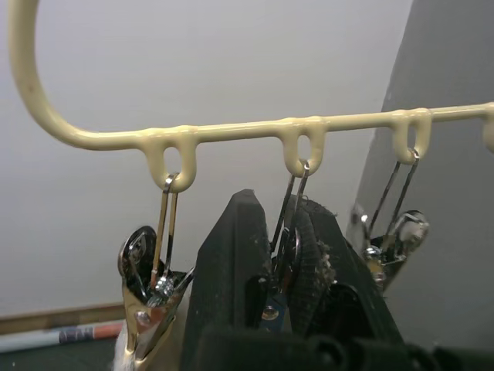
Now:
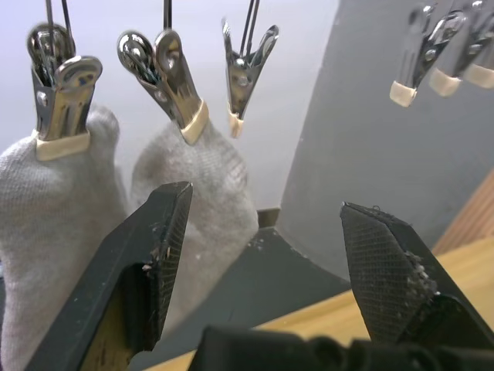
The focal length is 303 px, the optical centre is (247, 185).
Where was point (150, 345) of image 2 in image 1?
on the gripper
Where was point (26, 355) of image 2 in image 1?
out of view
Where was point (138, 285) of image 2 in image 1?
on the gripper
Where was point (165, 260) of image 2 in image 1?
on the gripper
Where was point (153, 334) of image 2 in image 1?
on the gripper
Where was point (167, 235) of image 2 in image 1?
on the gripper
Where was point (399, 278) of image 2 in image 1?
on the gripper
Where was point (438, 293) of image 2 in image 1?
on the gripper
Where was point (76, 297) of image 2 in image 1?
on the gripper
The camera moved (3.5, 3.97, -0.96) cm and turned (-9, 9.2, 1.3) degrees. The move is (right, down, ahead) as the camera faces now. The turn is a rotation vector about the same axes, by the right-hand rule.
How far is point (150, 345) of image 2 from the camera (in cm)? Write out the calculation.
Match in image 1: it moves with the camera, so can't triangulate
Depth ~ 7.0 cm
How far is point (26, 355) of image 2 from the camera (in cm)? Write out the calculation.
Match in image 1: out of view, so can't triangulate
Depth ~ 14.8 cm
